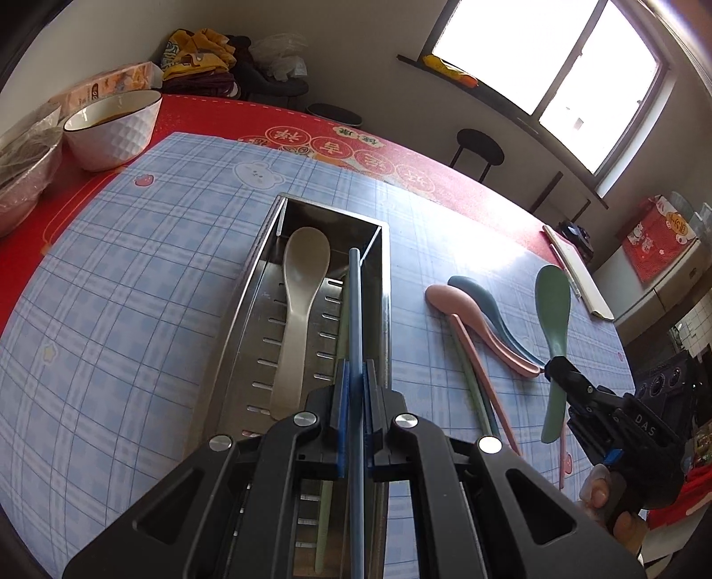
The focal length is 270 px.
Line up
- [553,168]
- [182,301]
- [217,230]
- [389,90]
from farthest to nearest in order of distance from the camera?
1. [553,168]
2. [389,90]
3. [217,230]
4. [182,301]

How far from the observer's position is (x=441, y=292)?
24.5 cm

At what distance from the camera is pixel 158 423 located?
0.116 m

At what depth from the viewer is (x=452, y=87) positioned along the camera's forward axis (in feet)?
2.844

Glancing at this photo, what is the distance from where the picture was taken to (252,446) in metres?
0.069

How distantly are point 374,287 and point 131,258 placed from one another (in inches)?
7.75

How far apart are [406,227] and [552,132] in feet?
5.003

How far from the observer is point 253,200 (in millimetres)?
250

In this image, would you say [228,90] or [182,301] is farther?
[228,90]

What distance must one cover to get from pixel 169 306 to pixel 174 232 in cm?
7.7

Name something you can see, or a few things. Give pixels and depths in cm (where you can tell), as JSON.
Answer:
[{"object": "bowl", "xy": [113, 129]}, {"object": "chopstick", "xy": [353, 311], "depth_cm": 14.4}, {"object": "spoon", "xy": [297, 303], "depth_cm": 18.0}, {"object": "metal tray", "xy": [249, 285], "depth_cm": 15.6}, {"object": "desk", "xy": [213, 106], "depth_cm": 37.5}, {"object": "checked mat", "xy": [133, 290], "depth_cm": 15.4}]

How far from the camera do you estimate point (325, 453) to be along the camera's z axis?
0.067 meters

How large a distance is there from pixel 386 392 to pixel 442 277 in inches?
8.14

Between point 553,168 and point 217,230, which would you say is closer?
point 217,230

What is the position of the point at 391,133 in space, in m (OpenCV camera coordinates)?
(0.171, -0.730, 1.072)

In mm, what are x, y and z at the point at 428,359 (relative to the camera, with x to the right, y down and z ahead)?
(59, 50, 210)

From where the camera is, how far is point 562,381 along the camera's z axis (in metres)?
0.148

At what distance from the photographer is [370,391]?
0.095m
